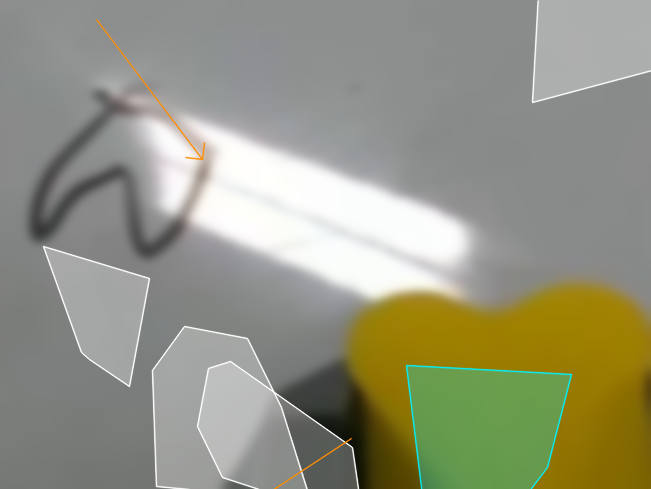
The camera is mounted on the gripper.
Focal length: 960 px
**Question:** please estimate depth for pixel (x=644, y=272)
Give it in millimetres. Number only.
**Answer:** 114

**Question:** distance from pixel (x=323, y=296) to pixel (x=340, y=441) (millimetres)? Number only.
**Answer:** 48

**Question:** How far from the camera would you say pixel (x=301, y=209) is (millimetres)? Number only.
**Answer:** 129

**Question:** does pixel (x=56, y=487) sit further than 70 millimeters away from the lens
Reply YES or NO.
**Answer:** YES

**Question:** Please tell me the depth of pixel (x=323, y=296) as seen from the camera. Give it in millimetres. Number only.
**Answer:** 125

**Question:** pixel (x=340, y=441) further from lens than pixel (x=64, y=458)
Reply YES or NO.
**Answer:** NO

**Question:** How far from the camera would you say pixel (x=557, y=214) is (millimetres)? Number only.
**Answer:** 120

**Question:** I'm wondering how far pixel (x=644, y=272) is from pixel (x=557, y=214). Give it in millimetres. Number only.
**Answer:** 13

